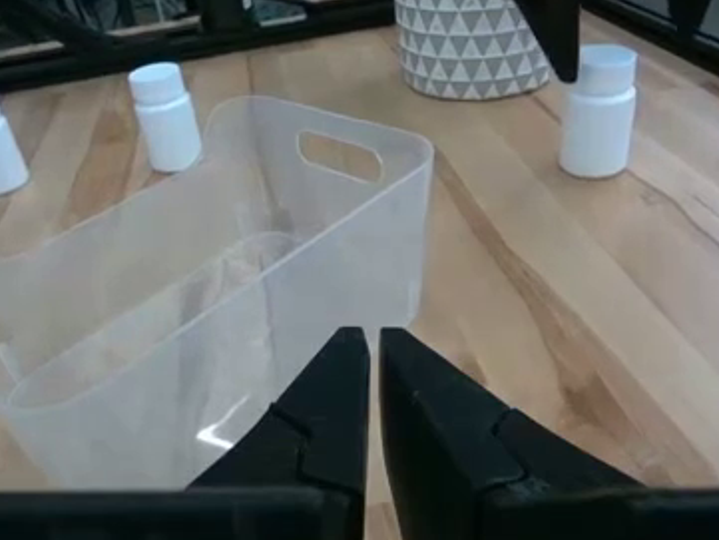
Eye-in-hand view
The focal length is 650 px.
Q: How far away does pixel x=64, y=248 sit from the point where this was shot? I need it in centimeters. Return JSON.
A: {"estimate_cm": 31.3}
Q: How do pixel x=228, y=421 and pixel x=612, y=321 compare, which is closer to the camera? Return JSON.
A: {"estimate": "pixel x=228, y=421"}
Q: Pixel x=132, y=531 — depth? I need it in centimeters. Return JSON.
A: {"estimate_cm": 3.4}
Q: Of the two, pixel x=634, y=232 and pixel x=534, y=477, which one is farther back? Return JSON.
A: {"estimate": "pixel x=634, y=232"}
